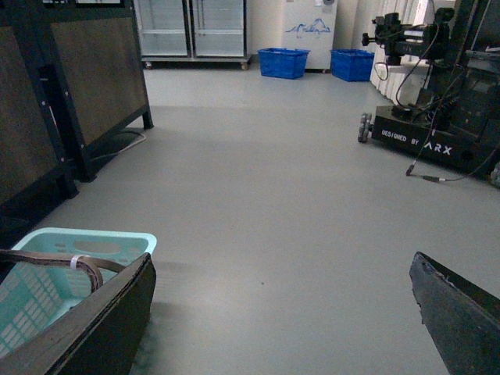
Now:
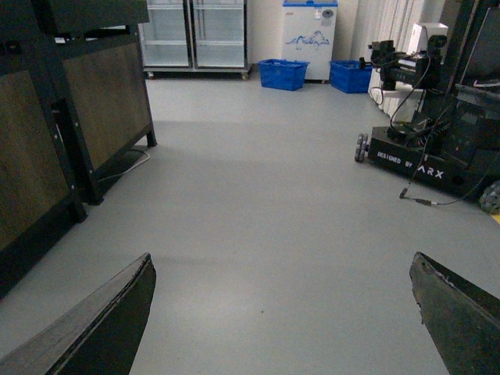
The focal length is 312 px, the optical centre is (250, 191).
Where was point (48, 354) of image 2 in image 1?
on the gripper
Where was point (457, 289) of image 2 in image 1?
on the gripper
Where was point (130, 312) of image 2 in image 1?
on the gripper
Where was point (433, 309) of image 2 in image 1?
on the gripper
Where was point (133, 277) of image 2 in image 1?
on the gripper
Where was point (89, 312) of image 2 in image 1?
on the gripper
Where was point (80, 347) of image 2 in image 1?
on the gripper
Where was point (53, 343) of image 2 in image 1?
on the gripper
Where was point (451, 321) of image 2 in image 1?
on the gripper
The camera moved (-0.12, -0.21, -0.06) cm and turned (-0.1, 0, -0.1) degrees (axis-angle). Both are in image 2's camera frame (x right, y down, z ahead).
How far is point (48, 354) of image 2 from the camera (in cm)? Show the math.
Match in image 1: it moves with the camera, so can't triangulate
Depth by eye ≈ 6.1 cm
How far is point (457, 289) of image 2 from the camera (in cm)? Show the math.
Match in image 1: it moves with the camera, so can't triangulate
Depth by eye ≈ 7.9 cm
